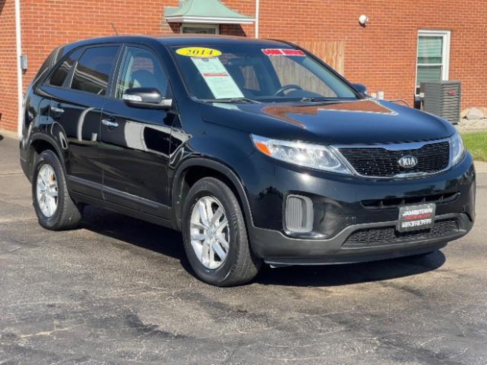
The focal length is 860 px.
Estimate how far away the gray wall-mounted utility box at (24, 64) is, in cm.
1450.8
